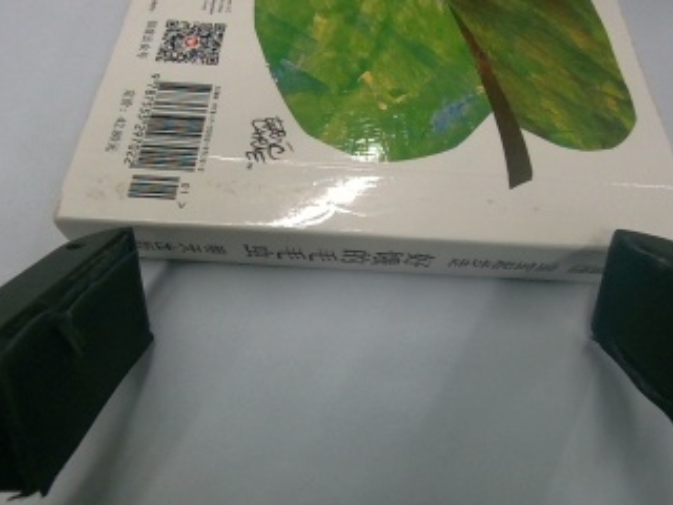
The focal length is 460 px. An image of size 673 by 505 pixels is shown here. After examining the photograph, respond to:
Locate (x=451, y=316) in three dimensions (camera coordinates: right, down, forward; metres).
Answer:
(0.026, 0.014, 0.103)

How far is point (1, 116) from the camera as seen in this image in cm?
11.8

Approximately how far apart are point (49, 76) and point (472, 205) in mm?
117

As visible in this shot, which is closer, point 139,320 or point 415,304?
point 139,320

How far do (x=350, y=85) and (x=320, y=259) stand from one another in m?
0.037

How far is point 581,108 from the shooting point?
0.315 ft

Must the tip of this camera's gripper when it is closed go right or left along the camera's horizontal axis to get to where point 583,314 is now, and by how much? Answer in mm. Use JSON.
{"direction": "right", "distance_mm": 46}

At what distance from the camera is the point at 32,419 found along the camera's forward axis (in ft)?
0.189

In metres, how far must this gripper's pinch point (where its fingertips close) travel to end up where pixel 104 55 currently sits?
0.099

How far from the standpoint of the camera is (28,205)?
0.109 m

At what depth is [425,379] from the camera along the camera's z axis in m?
0.097

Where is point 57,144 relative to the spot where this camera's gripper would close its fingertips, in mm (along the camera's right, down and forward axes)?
(-81, -35, 2)

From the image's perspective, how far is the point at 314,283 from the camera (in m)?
0.104

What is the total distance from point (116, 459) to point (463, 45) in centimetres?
11.2

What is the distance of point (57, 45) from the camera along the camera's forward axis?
128 mm

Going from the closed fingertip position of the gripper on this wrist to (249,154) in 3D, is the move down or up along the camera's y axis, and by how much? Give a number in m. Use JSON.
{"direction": "up", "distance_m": 0.026}

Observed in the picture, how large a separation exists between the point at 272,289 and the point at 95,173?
0.042 meters

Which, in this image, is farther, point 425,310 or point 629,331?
point 425,310

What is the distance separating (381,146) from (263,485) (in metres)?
0.069

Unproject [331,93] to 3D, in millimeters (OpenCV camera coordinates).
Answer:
(-1, -33, 94)

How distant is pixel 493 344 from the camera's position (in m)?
0.100

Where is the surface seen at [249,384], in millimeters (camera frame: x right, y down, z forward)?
(-18, 27, 95)

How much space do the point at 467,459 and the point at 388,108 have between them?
0.239ft

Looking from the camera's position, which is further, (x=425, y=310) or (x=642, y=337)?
(x=425, y=310)

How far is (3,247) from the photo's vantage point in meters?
0.104
